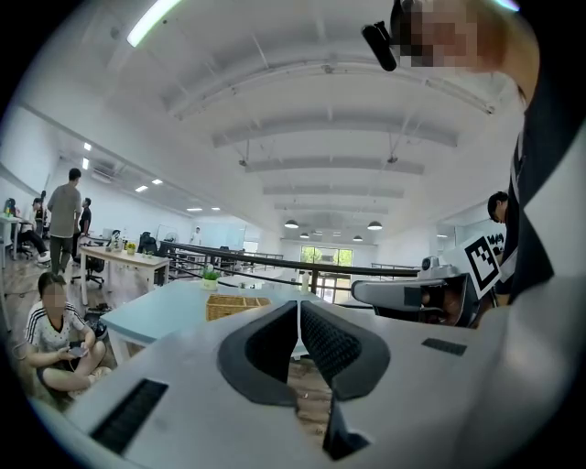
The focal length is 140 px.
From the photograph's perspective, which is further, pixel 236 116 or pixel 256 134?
pixel 256 134

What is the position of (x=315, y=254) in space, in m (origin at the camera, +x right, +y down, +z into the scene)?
(0.951, 0.950, 6.444)

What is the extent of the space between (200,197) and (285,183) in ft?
9.669

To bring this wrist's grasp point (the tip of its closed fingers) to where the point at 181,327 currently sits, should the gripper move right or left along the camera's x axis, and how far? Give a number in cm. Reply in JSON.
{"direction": "left", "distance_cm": 44.3}

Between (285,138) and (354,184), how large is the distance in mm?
2754

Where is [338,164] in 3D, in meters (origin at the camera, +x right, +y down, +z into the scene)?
(1.208, -1.961, 3.559)

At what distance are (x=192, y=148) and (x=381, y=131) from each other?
3927mm

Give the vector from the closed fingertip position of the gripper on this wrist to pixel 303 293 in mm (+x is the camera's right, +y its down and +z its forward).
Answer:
(61, 445, 993)

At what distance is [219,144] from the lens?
2829 mm

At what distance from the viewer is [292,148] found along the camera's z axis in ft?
10.755

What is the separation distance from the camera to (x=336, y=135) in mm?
2646

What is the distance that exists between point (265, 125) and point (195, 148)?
1642mm

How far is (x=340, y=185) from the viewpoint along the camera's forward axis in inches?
181.11

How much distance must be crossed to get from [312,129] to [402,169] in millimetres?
2757

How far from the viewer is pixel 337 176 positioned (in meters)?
4.132

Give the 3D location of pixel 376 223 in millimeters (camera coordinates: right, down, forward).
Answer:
(2747, -343, 4276)

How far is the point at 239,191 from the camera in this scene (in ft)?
13.720

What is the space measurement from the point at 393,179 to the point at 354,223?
2.786 metres

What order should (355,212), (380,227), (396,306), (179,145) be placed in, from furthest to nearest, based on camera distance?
(355,212), (380,227), (179,145), (396,306)

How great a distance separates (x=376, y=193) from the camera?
14.334 ft

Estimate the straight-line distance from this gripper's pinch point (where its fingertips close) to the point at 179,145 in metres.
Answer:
3.518

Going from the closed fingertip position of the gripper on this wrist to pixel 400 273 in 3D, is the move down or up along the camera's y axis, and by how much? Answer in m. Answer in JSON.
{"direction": "down", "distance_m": 0.350}

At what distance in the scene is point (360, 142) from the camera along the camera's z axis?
2.733 meters

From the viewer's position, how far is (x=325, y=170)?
399.0 cm

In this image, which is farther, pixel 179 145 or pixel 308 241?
pixel 308 241

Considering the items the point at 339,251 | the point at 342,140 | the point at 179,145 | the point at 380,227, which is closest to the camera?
the point at 179,145

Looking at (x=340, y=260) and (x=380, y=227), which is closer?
(x=380, y=227)
